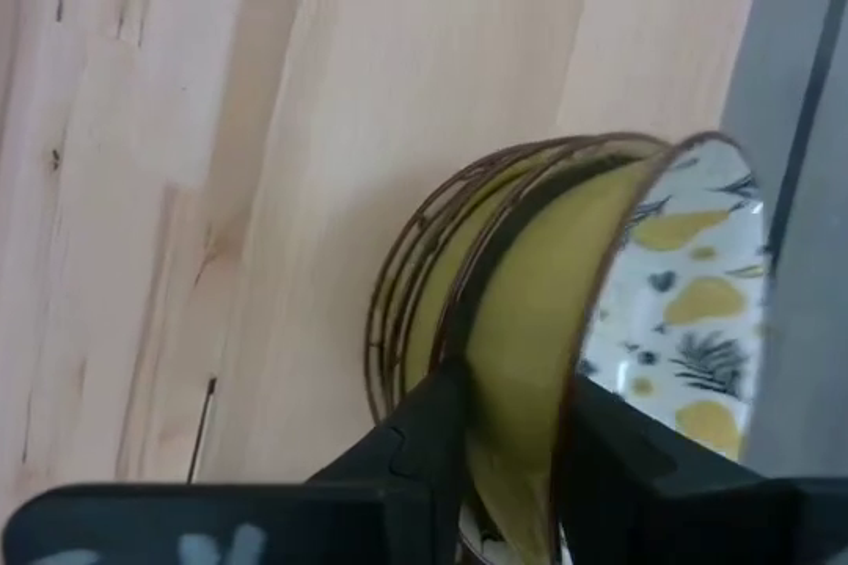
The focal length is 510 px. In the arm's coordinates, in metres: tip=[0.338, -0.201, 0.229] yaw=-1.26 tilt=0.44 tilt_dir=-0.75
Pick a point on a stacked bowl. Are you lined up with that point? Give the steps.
Stacked bowl: pixel (577, 298)
Spot straight below the gripper: (329, 263)
Offset right in the picture ≈ 0.000 m
Offset up in the picture ≈ 0.020 m (measured in the arm's xy plane; from this camera angle, the point appears below the landing spot)
Picture right, in the arm's axes = (cos(yaw), sin(yaw)) = (cos(-1.26), sin(-1.26)) = (0.306, -0.952)
Picture up, in the arm's axes = (-sin(yaw), cos(yaw)) = (0.952, 0.306)
Move = offset right · picture right + offset up · picture up = 0.000 · (0.306, -0.952) + 0.020 · (0.952, 0.306) = (0.019, 0.006) m
Target = tip + move = (0.338, -0.201) + (0.019, 0.006) = (0.357, -0.195) m
Length of the move = √(0.019² + 0.006²) = 0.01992 m
Lined up (within 0.02 m)? 0.01992 < 0.02, so yes
